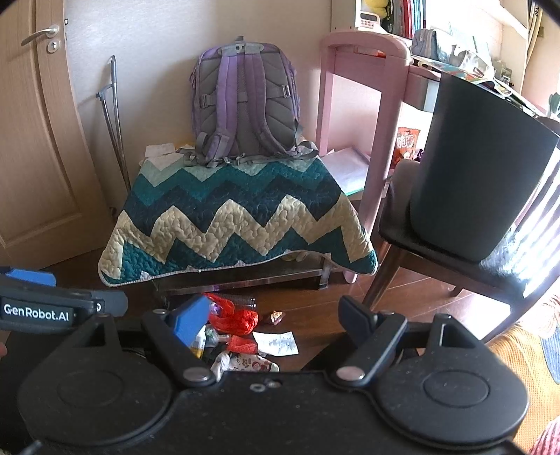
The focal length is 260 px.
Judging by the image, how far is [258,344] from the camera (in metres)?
0.714

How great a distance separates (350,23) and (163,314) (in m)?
0.921

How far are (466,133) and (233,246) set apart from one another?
0.576m

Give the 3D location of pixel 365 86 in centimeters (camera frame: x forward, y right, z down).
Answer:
(90.6, 37.7, -63.0)

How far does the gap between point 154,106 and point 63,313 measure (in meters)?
0.970

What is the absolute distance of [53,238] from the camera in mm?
892

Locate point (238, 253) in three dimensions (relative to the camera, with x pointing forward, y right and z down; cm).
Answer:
(69.3, -9.6, 4.0)

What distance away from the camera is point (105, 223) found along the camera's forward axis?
1010mm

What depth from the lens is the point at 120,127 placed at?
2.721ft

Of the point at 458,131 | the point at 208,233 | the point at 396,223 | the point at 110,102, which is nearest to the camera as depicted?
the point at 458,131

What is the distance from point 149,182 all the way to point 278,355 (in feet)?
2.110

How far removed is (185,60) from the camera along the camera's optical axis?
29.05 inches

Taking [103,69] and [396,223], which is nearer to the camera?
[396,223]

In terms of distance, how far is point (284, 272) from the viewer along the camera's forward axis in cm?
83.1

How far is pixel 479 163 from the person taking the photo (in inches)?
11.38

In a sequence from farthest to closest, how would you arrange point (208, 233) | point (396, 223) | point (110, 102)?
point (110, 102) → point (208, 233) → point (396, 223)

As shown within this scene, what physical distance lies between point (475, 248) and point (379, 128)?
0.365 m

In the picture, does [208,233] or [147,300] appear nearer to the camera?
[208,233]

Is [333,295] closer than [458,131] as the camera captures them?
No

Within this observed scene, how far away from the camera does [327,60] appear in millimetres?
764

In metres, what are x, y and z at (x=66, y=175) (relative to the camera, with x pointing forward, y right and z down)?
(0.785, -0.841, -0.254)

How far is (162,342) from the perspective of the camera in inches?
2.75

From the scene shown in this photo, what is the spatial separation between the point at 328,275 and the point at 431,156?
567 mm
